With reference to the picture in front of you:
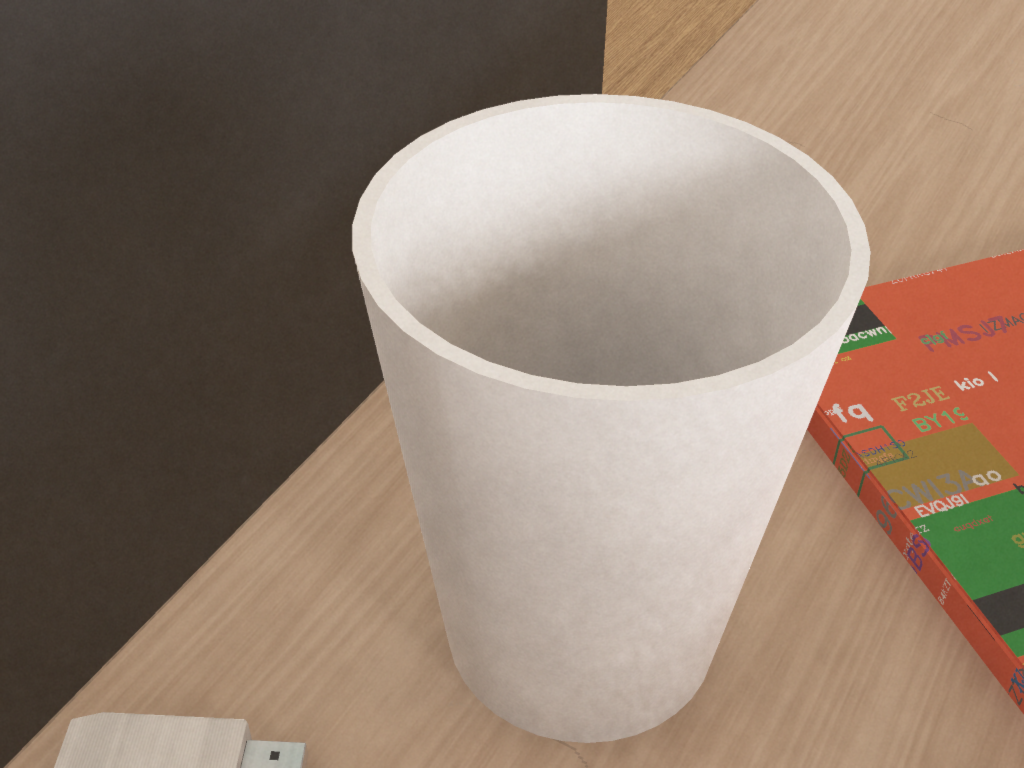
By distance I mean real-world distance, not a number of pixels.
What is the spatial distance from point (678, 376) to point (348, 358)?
0.32 m

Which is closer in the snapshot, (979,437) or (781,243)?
(781,243)

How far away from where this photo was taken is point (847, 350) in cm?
33.7

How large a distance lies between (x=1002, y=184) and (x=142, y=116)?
275 millimetres

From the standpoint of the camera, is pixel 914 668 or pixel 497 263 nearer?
pixel 497 263

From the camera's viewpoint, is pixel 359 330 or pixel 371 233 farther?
pixel 359 330

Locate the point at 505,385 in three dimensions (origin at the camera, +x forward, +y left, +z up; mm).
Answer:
(181, 1, 0)

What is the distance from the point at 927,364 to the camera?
33.3 cm

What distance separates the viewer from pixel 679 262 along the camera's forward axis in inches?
9.94

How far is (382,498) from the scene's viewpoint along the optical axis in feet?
1.02

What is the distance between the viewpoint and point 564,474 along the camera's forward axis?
0.19 meters

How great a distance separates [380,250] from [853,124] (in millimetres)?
273

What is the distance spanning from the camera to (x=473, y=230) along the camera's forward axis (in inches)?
9.61

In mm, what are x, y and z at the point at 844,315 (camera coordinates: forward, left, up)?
(192, -50, 10)

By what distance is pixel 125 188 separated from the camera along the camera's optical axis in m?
0.40

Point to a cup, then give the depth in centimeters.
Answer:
[614,286], 26.1 centimeters

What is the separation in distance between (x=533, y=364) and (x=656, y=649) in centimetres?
6.7

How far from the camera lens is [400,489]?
312 millimetres
